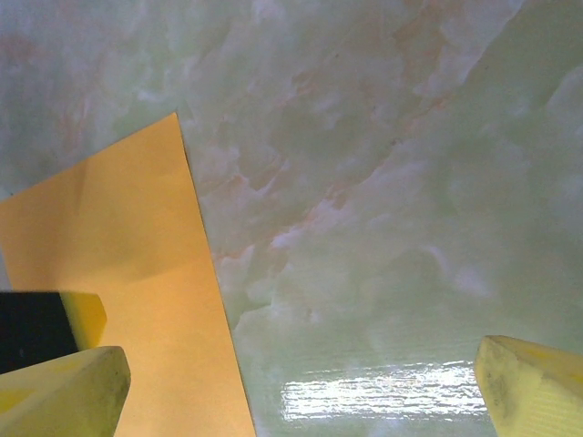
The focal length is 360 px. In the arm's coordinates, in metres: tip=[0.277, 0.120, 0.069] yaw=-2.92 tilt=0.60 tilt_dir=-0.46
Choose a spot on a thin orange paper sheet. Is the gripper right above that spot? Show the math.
Thin orange paper sheet: at (112, 229)
Going straight down, the gripper lands at: (367, 299)
Offset right in the picture ≈ -0.152 m
Offset up in the picture ≈ 0.024 m
Picture right, in the arm's axes = (cos(yaw), sin(yaw)) = (cos(-2.92), sin(-2.92)) = (-0.976, -0.220)
Picture up, in the arm's axes = (-sin(yaw), cos(yaw)) = (0.220, -0.976)
Move = offset right × picture right + offset up × picture up = -0.152 × (-0.976, -0.220) + 0.024 × (0.220, -0.976) = (0.154, 0.010) m
Target = tip + move = (0.277, 0.120) + (0.154, 0.010) = (0.431, 0.130) m
Length of the move = √(0.154² + 0.010²) = 0.154 m
Lined up (within 0.02 m)? 0.154 ≥ 0.02, so no
